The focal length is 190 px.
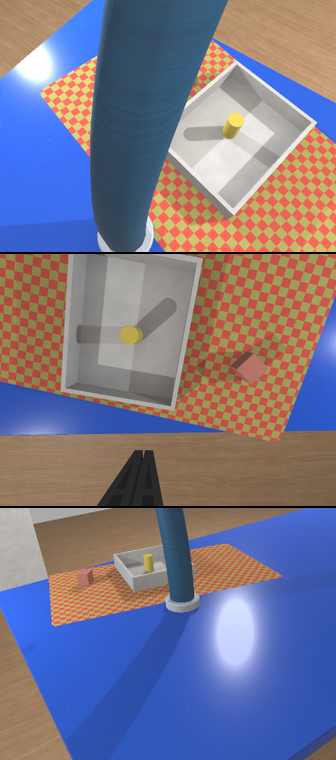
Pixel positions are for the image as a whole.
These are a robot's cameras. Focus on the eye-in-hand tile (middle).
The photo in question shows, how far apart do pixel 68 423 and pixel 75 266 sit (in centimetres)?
28.2

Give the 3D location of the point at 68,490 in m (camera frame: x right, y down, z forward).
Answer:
(-0.637, 0.708, 1.251)

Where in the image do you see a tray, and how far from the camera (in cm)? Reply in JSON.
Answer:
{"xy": [119, 303], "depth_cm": 33.7}

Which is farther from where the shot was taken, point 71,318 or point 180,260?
point 71,318

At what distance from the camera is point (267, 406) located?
0.372 metres

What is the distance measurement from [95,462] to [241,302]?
122.5 centimetres

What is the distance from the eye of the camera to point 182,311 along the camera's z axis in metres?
0.337

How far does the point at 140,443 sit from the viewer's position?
1.168 metres

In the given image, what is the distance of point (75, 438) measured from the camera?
1.173 metres

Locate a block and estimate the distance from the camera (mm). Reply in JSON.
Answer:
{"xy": [249, 367], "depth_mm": 320}

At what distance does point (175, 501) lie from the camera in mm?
1246

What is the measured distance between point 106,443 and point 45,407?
2.835 ft

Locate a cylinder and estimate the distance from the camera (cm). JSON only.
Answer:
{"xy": [131, 335], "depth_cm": 29.5}

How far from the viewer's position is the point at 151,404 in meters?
0.330

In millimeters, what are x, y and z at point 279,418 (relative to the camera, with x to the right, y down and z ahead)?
(218, 75, 376)

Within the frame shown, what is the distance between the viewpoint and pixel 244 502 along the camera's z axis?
4.051ft

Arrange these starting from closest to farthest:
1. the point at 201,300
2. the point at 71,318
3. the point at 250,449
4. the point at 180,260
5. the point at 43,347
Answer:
the point at 180,260, the point at 71,318, the point at 201,300, the point at 43,347, the point at 250,449

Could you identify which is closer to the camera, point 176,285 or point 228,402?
point 176,285

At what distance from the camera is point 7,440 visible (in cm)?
118.8

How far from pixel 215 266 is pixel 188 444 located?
39.97 inches
